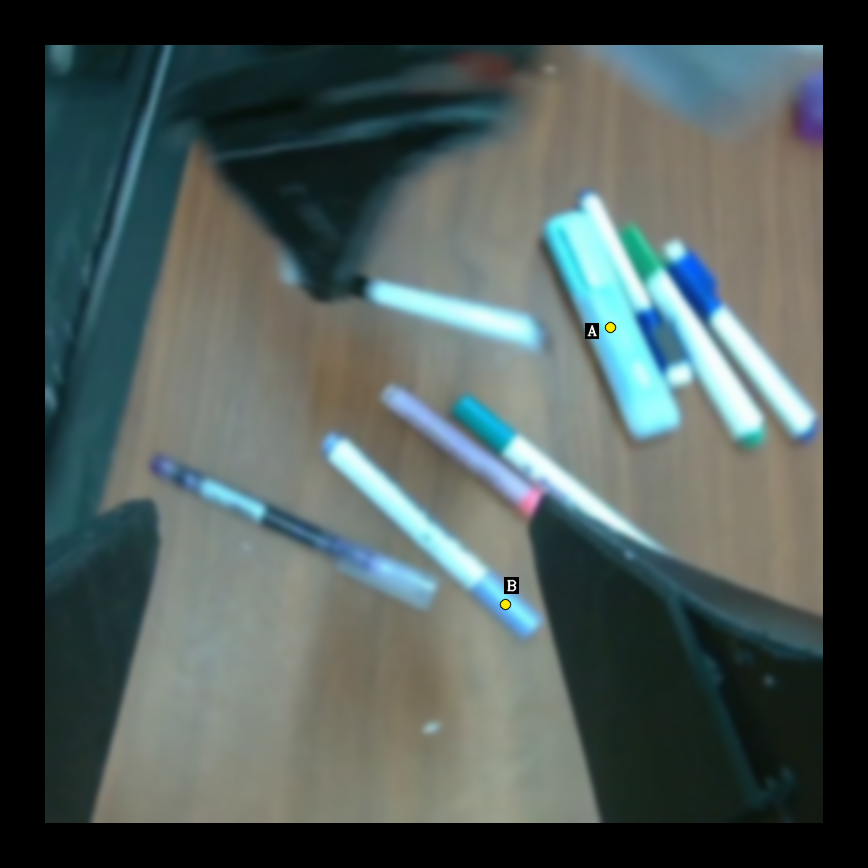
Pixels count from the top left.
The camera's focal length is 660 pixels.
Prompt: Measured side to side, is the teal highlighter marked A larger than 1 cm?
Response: Yes.

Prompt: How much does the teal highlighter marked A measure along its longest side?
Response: 11.8 cm.

